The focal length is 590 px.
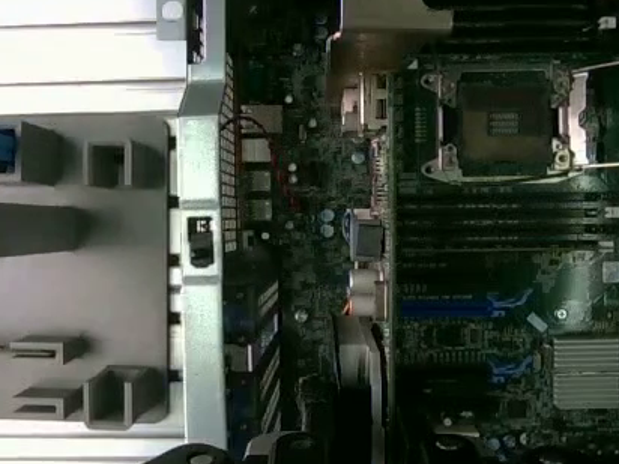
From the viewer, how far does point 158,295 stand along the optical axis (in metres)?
0.40

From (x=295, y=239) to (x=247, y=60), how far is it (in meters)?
0.12

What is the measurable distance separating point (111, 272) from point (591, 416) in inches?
12.92

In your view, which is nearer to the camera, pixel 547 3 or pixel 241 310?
pixel 241 310

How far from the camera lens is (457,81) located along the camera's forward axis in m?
0.37

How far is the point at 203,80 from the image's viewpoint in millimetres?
247

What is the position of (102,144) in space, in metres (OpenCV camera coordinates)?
(-0.127, -0.054, 0.368)

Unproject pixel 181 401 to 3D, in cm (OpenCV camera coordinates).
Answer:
(-8.8, 11.6, 40.9)

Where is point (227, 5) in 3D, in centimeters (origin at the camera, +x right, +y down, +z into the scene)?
(-3.5, -9.7, 25.2)

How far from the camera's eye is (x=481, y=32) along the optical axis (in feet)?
1.21

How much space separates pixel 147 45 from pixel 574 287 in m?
0.32

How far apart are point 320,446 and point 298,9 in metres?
0.32

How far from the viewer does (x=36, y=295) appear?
0.41 m

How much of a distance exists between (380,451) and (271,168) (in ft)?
0.83

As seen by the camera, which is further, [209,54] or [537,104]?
[537,104]

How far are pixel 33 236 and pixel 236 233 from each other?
11.8 cm

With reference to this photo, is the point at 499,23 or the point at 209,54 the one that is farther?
the point at 499,23

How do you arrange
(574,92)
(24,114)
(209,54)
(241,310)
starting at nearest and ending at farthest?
(209,54), (241,310), (574,92), (24,114)

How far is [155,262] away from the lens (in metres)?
0.40

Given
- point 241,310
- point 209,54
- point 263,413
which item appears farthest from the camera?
point 263,413

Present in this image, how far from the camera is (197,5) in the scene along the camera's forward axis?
0.25 metres

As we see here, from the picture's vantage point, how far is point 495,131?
0.37 meters

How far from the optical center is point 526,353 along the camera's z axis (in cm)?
37.2
